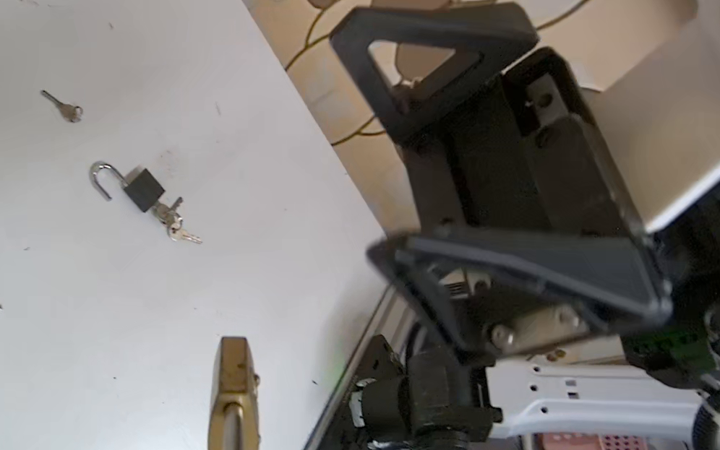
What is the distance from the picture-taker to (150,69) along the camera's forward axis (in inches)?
18.86

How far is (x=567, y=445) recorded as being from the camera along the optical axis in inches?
33.74

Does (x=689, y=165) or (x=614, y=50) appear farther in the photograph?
(x=614, y=50)

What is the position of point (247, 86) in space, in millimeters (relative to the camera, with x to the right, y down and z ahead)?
(-146, -165, 605)

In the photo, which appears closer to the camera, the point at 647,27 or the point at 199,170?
the point at 199,170

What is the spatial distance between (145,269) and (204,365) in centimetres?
9.8

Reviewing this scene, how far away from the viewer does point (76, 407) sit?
0.311 m

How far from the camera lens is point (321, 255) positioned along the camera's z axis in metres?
0.610

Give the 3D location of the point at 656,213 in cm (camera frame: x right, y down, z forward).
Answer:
(9.2, -0.3, 19.0)

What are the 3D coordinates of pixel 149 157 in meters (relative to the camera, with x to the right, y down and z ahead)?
(-0.207, -0.063, 0.441)

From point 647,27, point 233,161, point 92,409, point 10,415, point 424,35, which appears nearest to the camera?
point 424,35

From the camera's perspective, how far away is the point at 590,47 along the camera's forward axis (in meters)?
0.646

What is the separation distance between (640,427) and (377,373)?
245 mm

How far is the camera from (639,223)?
187 mm

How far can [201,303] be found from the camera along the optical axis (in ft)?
1.424

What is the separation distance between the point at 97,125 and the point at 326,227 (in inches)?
12.39

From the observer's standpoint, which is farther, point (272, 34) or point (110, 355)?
point (272, 34)

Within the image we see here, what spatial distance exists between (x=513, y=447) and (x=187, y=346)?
1.996ft

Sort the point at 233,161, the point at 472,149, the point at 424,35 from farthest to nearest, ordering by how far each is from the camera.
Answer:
the point at 233,161 > the point at 472,149 > the point at 424,35

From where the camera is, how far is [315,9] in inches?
28.24

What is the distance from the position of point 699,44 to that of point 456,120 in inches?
3.04

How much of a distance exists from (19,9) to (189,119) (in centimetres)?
18.7

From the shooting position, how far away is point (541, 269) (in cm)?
14.9
